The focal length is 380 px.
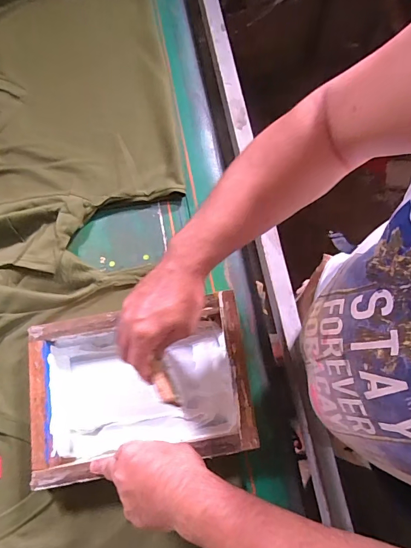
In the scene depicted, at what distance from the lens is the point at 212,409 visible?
53.8 cm

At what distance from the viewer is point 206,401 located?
0.54 meters

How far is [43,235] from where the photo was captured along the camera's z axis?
617 millimetres

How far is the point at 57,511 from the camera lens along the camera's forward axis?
503mm

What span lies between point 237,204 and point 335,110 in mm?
129

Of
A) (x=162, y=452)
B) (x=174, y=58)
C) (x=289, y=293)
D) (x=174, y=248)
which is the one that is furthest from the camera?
(x=174, y=58)

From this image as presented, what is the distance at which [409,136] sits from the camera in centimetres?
33.7

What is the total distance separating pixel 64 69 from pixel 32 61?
0.239ft

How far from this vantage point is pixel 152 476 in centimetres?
37.5

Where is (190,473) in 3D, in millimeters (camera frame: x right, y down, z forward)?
(-14, 198, 361)

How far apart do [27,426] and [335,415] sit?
43.4 cm

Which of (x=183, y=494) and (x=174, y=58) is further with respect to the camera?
(x=174, y=58)

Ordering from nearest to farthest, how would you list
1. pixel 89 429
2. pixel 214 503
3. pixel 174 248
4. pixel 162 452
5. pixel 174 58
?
1. pixel 214 503
2. pixel 162 452
3. pixel 174 248
4. pixel 89 429
5. pixel 174 58

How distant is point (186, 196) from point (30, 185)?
26.9cm

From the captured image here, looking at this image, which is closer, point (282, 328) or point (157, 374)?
point (157, 374)

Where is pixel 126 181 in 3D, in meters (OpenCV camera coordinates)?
(-0.134, -0.155, 0.663)

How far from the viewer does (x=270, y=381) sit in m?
0.56

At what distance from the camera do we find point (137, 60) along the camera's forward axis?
0.73 metres

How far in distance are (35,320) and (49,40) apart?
0.54 metres

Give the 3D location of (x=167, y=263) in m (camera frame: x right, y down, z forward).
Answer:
(-0.043, -0.011, 0.442)

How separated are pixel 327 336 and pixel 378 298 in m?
0.08

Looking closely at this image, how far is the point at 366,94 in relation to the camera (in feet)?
1.13

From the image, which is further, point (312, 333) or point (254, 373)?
point (254, 373)
